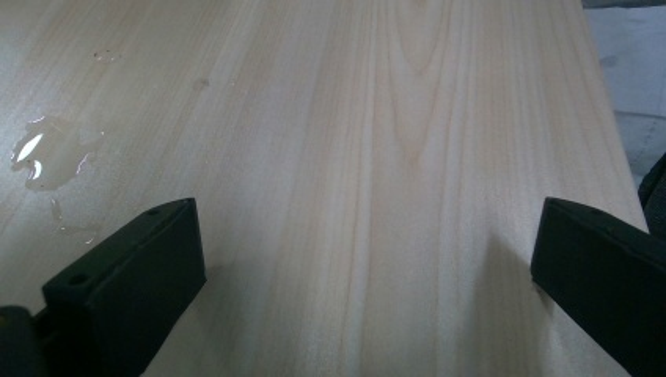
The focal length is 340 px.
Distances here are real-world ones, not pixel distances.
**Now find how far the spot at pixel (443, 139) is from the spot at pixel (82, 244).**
approx 11.9 cm

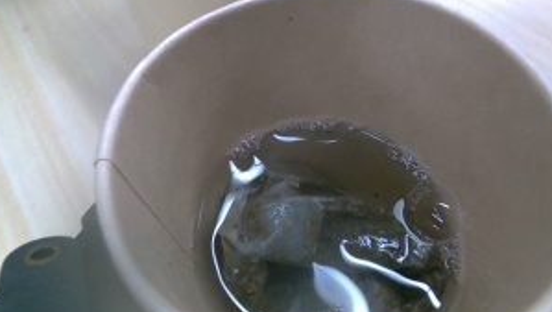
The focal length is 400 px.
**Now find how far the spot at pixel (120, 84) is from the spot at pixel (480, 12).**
approx 23.9 cm

